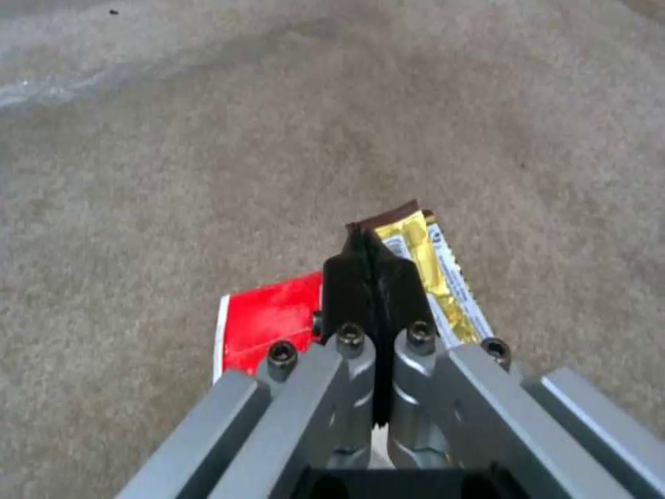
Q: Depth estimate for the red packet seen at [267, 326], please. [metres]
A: 0.205 metres
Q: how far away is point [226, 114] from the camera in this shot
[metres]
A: 0.347 metres
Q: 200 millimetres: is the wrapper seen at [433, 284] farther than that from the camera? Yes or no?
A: Yes
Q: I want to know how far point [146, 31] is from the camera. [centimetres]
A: 42.7 centimetres
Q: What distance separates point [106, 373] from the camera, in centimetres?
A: 21.0 centimetres
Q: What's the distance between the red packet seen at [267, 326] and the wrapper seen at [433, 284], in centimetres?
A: 12.2 centimetres
